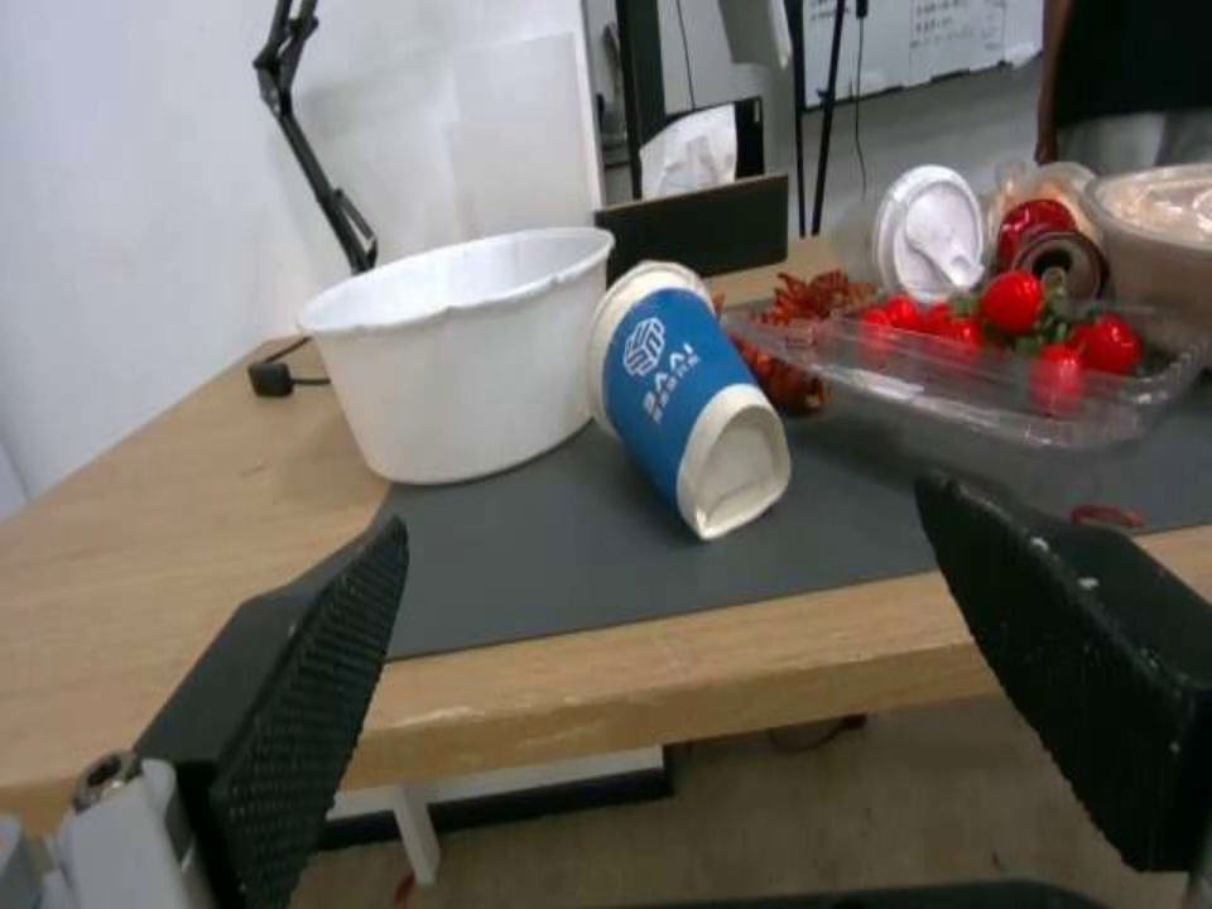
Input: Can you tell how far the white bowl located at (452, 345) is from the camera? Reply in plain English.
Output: I'd say 348mm.
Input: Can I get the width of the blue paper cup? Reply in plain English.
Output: My estimate is 76mm.
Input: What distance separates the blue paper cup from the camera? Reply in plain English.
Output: Close to 297mm.
